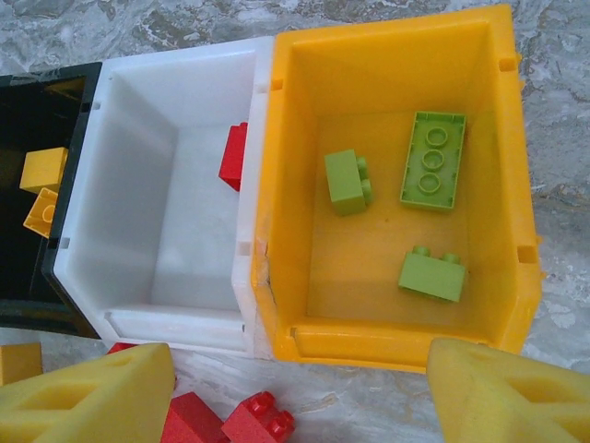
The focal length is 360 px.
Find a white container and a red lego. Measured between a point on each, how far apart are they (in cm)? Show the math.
White container: at (166, 101), depth ≈ 26.1 cm
Red lego: at (234, 155), depth ≈ 24.3 cm
Difference in the image plane ≈ 6.8 cm
Depth difference = 26.1 - 24.3 = 1.8 cm
Straight-line distance = sqrt(difference in the image plane^2 + depth difference^2) = sqrt(6.8^2 + 1.8^2) = 7.0 cm
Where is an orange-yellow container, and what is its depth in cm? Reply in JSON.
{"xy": [405, 337], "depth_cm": 17.7}
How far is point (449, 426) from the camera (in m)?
0.08
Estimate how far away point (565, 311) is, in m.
0.20
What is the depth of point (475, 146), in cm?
20.3
